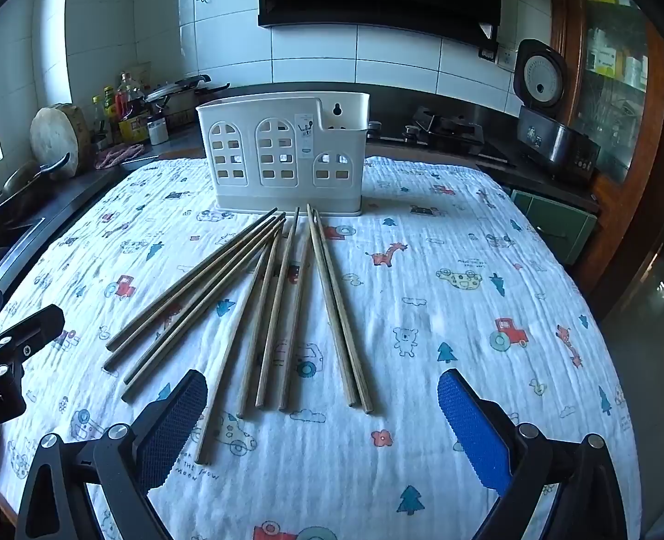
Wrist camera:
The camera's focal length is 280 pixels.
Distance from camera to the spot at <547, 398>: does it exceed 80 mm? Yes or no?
Yes.

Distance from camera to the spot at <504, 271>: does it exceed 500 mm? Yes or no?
No.

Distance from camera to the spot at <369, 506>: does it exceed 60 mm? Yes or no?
Yes.

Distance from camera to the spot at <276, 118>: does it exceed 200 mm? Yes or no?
Yes.

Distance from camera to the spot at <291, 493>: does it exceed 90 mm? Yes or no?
Yes.

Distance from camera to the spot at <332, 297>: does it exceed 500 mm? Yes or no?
No.

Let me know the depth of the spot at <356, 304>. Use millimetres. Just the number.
231

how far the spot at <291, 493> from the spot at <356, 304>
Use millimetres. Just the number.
151

